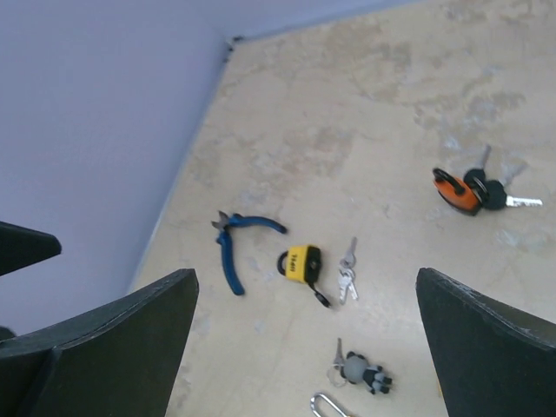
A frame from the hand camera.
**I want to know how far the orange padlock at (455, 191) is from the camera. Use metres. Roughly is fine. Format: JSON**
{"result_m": 0.36}

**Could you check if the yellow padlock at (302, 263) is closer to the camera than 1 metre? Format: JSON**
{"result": true}

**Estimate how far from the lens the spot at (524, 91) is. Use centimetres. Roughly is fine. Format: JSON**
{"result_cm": 40}

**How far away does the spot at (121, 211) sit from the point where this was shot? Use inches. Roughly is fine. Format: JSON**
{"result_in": 31}

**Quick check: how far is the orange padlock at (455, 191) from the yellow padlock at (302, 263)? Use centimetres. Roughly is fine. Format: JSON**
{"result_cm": 20}

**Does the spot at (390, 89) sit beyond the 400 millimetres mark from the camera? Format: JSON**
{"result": true}

